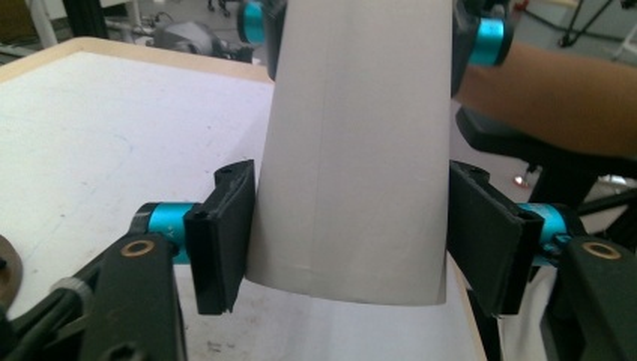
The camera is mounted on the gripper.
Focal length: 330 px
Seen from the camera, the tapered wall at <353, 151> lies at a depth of 0.091 m.
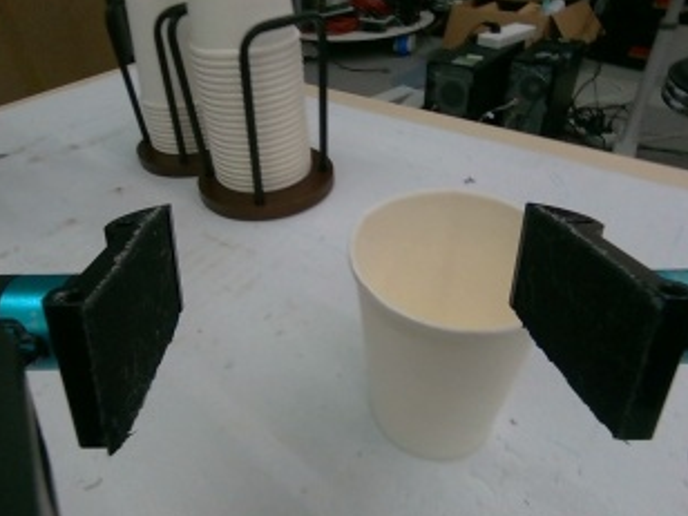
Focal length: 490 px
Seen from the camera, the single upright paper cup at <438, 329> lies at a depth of 0.139 m.
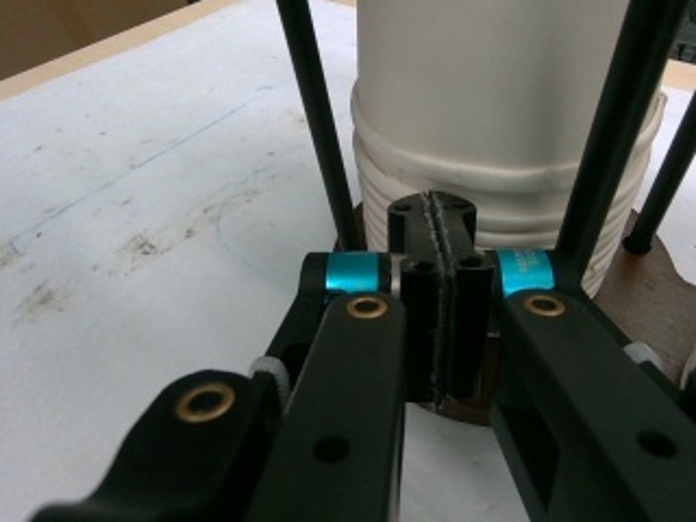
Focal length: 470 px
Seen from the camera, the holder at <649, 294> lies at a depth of 0.137 m.
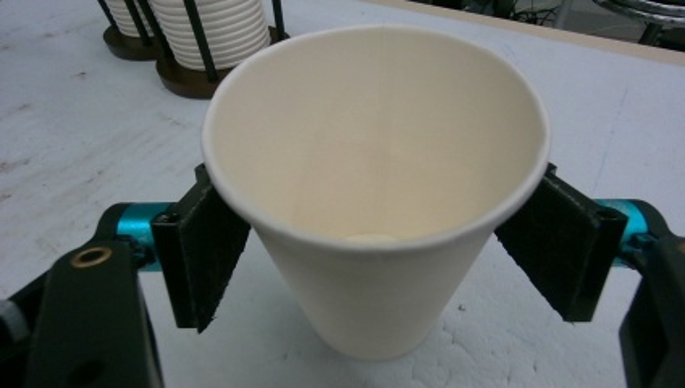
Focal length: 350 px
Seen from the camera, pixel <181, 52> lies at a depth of 0.254 m.
